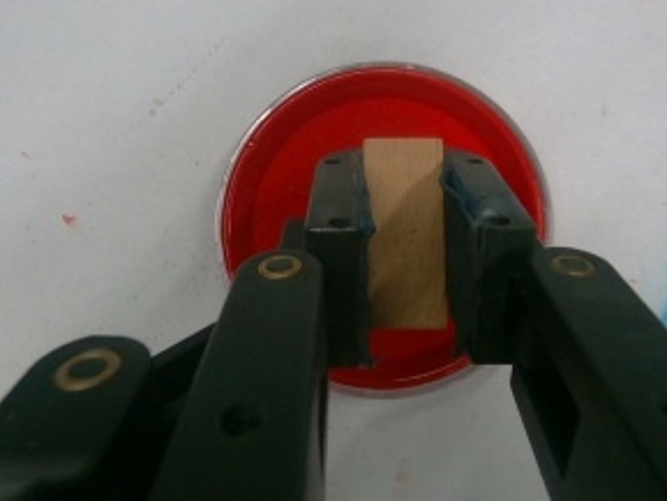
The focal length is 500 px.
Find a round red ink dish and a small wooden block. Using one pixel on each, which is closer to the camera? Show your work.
Round red ink dish: pixel (365, 102), depth ≈ 12.3 cm
Small wooden block: pixel (402, 160), depth ≈ 8.9 cm
Compare the depths: 8.9 < 12.3
Closer: small wooden block
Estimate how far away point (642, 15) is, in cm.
13.4
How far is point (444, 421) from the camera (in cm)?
12.7
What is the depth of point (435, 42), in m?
0.14
